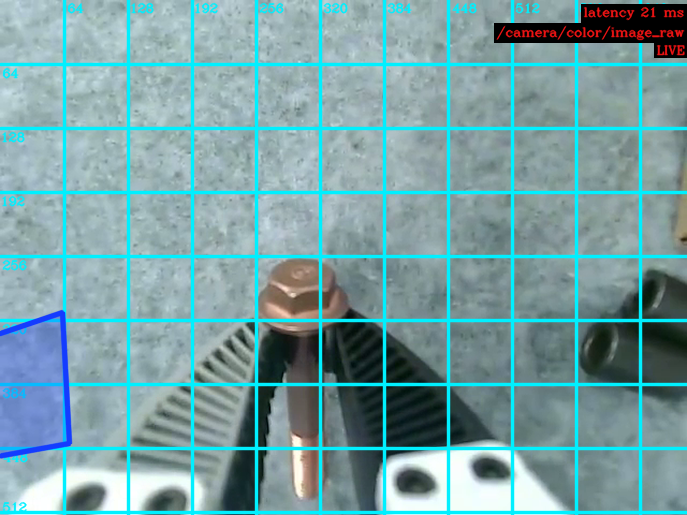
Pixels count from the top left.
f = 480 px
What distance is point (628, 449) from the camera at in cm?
I'd say 14.0 cm.
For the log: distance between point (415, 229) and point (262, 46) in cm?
Best guess: 7.7 cm.
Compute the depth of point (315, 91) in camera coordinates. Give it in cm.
Its depth is about 15.5 cm.
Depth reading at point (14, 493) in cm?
Looks like 14.5 cm.
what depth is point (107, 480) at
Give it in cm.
Close to 7.3 cm.
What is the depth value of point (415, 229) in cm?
The depth is 14.9 cm.
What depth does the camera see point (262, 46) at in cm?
Somewhere near 15.7 cm.
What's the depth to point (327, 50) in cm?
It's roughly 15.7 cm from the lens.
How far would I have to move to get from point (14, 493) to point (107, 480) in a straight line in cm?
Roughly 10.3 cm in a straight line.
